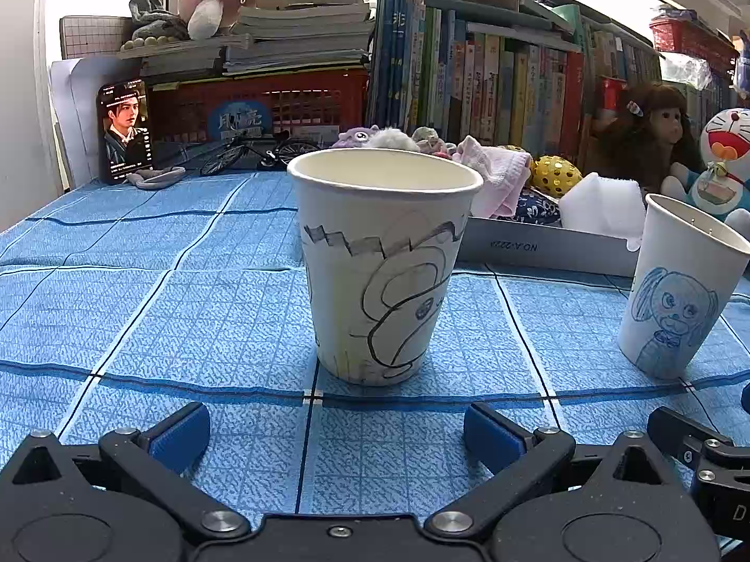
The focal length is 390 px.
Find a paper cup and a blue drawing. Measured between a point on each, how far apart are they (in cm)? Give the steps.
Paper cup: at (381, 218), depth ≈ 12.2 cm
Blue drawing: at (670, 305), depth ≈ 15.2 cm
Gap in the image plane ≈ 16.3 cm
Depth gap = 15.2 − 12.2 = 3.0 cm
Straight-line distance = √(gap in the image plane² + depth gap²) = √(16.3² + 3.0²) = 16.6 cm
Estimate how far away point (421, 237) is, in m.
0.128
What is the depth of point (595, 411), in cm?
15.5
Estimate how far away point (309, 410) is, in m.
0.159
